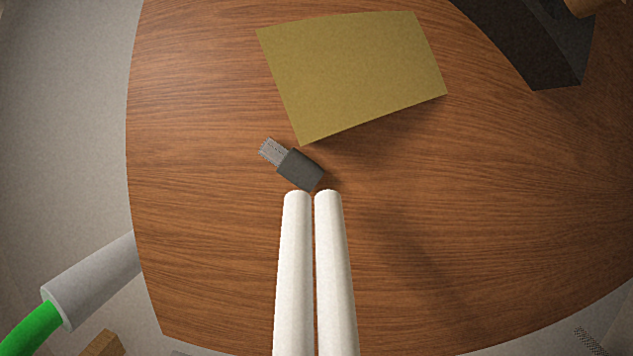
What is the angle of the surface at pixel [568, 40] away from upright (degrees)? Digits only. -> 90
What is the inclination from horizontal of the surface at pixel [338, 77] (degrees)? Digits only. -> 22
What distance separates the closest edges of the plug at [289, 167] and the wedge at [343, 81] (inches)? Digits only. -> 0.2
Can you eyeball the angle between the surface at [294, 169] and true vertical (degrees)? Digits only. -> 90
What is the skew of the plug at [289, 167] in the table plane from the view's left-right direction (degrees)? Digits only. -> 35
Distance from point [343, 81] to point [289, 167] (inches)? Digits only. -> 2.2
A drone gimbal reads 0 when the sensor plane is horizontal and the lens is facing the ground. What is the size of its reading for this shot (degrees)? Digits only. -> 11
